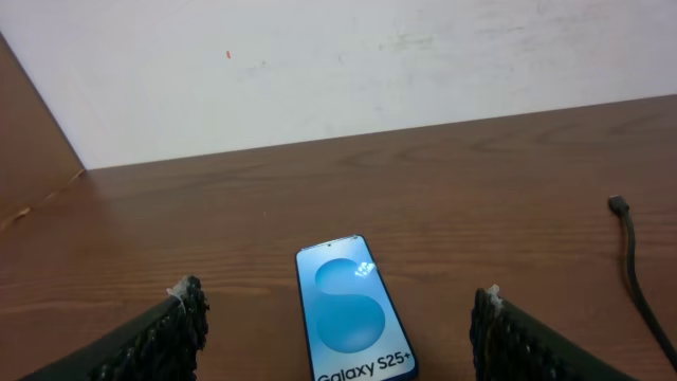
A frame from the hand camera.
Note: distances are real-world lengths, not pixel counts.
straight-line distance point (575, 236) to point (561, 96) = 345 millimeters
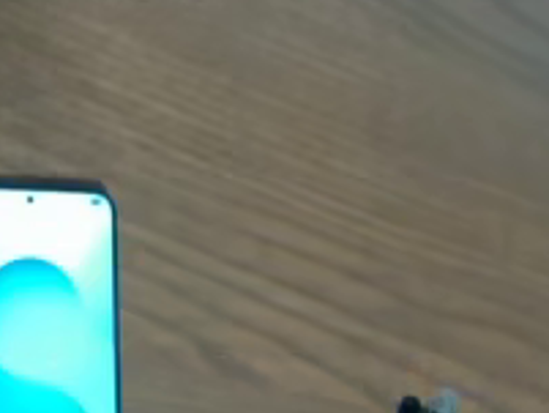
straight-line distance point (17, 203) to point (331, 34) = 195 millimeters
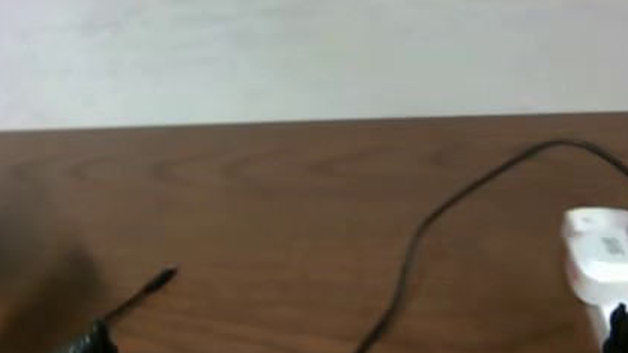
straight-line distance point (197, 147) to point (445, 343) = 405 millimeters
